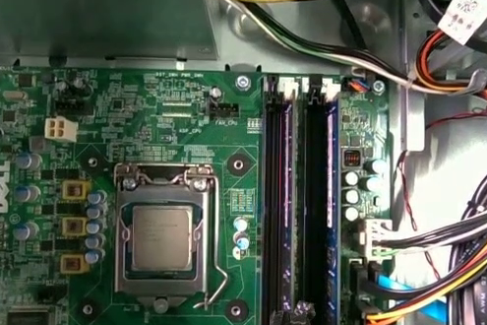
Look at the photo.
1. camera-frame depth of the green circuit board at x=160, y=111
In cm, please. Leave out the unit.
20
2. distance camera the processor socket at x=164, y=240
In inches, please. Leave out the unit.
8
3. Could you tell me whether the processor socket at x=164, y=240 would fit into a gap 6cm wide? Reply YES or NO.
YES
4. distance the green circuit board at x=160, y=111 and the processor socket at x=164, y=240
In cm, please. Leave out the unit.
7
